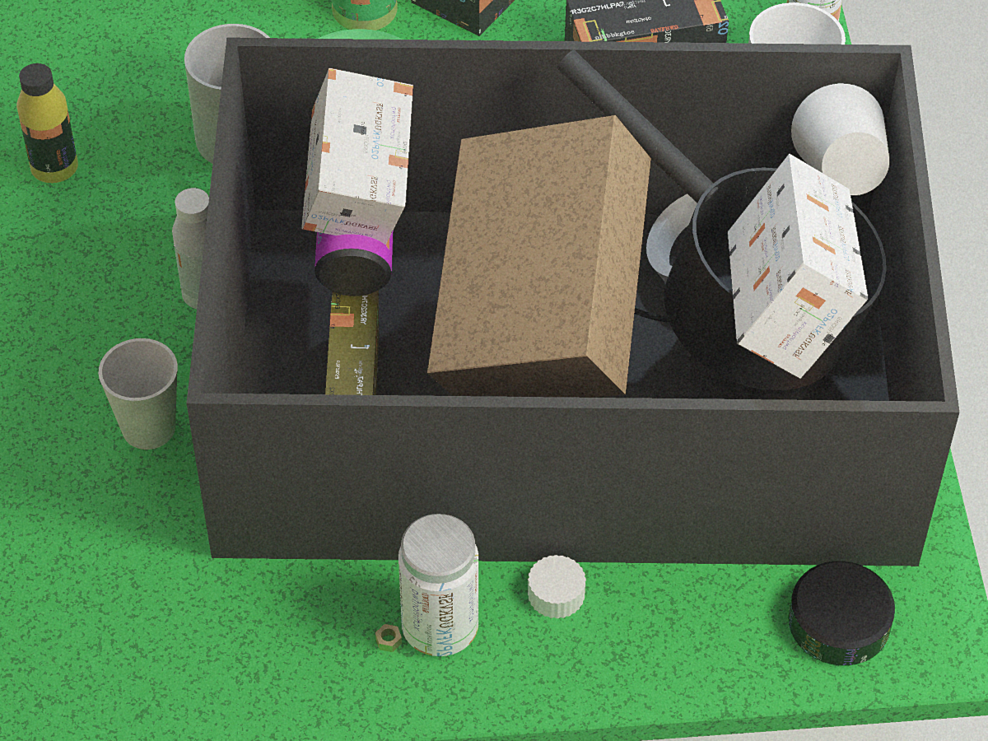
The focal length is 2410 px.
The box near (795, 267) — depth?
a. 3.0 ft
b. 6.1 ft
c. 0.7 ft
d. 1.5 ft
b. 6.1 ft
In this image, which is closer: point (162, 70) or the nut near (387, 631)?
a. point (162, 70)
b. the nut near (387, 631)
b. the nut near (387, 631)
Work out how far the cup near (142, 390) is from the camera's viewpoint.
a. 7.0 ft
b. 3.7 ft
c. 1.9 ft
a. 7.0 ft
When you look at this photo, can you tell me which of the two, point (456, 398) or point (145, 196), is positioned farther away from the camera that took it?
a. point (145, 196)
b. point (456, 398)
a. point (145, 196)
Point (162, 70) and the box near (795, 267): distance?
a. 6.3 ft
b. 9.8 ft
c. 2.7 ft
d. 4.1 ft
c. 2.7 ft
I need to know if point (235, 367) is closer than 10 ft to the camera.
a. Yes
b. No
a. Yes
I want to know how far point (789, 199) is from the camera.
a. 3.5 ft
b. 6.4 ft
c. 1.9 ft
b. 6.4 ft
Quick check: how far is the nut near (387, 631) from point (235, 367)?
a. 1.9 ft
b. 0.9 ft
b. 0.9 ft
